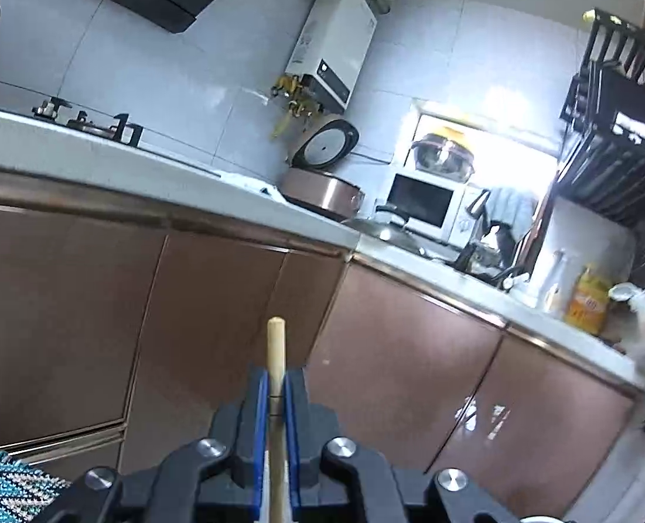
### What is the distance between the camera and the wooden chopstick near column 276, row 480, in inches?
The wooden chopstick near column 276, row 480 has a depth from the camera of 4.2 in.

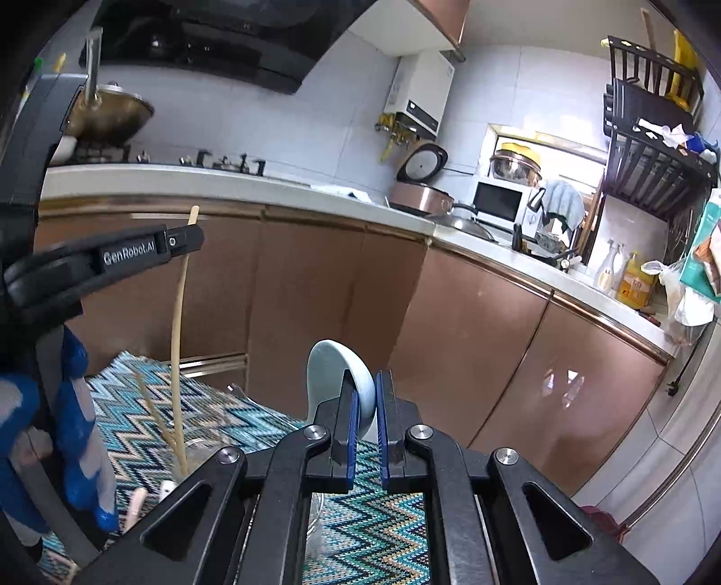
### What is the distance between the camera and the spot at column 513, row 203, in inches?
The spot at column 513, row 203 has a depth from the camera of 45.4 in.

